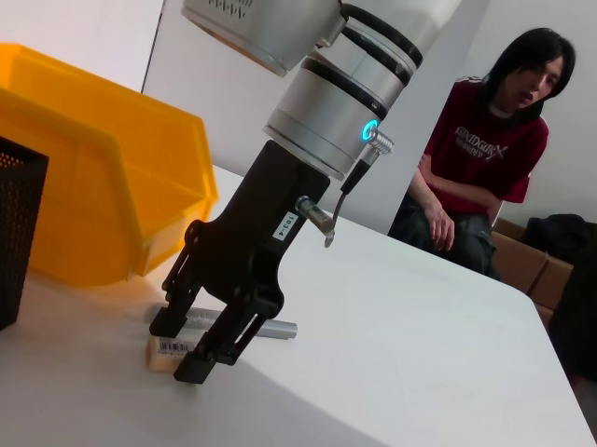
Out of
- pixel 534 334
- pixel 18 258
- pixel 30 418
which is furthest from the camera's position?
pixel 534 334

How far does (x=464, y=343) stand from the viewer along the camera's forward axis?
1.794 feet

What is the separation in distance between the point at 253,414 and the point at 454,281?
42.1cm

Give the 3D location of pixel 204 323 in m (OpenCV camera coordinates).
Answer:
(-0.063, 0.071, 0.410)

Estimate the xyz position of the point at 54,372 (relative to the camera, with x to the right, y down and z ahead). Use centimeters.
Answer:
(-13.4, 8.3, 32.4)

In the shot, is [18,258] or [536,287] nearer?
[18,258]

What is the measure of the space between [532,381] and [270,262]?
0.32 metres

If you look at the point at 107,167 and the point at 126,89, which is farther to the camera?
the point at 126,89

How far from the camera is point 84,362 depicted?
0.34 m

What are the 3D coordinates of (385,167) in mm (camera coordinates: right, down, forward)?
(131, -83, 792)

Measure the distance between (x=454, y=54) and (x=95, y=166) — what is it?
0.53 m

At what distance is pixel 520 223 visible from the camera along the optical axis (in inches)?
111.44

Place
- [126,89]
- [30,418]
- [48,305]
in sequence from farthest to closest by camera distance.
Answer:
[126,89]
[48,305]
[30,418]

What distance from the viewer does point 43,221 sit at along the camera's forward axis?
39.1 cm

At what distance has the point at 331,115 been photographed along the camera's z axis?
30.4 cm

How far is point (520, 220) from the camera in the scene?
2.83m

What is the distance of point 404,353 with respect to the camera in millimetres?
487

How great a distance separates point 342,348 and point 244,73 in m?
0.47

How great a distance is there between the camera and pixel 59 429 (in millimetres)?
287

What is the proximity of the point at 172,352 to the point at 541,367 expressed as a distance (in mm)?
380

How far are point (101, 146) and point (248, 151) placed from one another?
0.47m

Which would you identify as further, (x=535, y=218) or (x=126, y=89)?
(x=535, y=218)

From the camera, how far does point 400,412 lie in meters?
0.40
